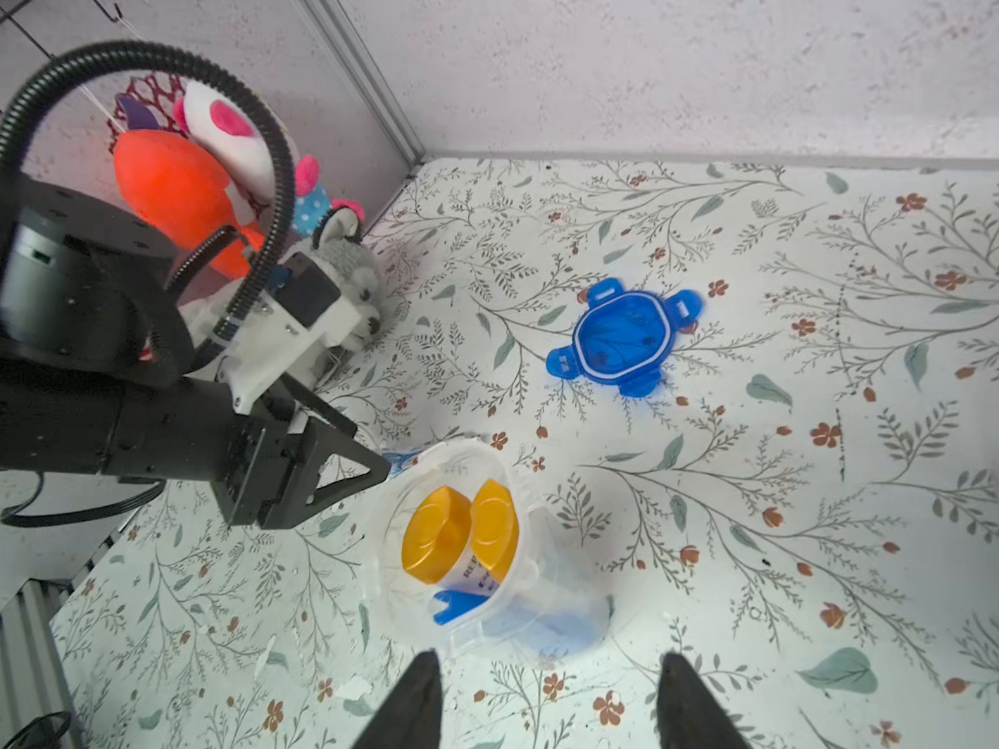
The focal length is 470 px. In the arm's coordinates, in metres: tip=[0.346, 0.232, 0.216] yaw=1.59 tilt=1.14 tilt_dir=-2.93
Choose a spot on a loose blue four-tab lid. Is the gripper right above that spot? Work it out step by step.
Loose blue four-tab lid: pixel (624, 341)
Spot straight below the gripper: (698, 747)
Error right in the picture ≈ -0.011 m
Error up in the picture ≈ 0.264 m
Picture right, in the arm's axes = (cos(yaw), sin(yaw)) = (cos(1.59), sin(1.59)) = (-0.019, 1.000)
Picture up, in the arm's axes = (-sin(yaw), cos(yaw)) = (-1.000, -0.019)
Move = error right × picture right + error up × picture up = -0.011 × (-0.019, 1.000) + 0.264 × (-1.000, -0.019) = (-0.264, -0.016) m
New position = tip + move = (0.346, 0.232) + (-0.264, -0.016) = (0.082, 0.216) m
Length of the move = √((-0.264)² + (-0.016)²) = 0.264 m
Lined up (within 0.02 m)? 0.264 ≥ 0.02, so no
